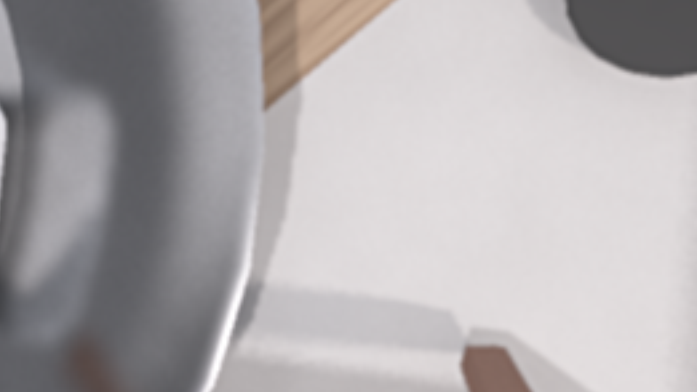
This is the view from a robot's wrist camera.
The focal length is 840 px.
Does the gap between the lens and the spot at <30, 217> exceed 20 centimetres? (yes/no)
no
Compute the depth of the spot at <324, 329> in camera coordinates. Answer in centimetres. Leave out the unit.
13.3
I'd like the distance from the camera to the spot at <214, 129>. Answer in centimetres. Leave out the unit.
11.4
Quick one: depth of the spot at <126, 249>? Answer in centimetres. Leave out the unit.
12.0
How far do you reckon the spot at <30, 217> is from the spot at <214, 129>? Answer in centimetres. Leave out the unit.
3.8
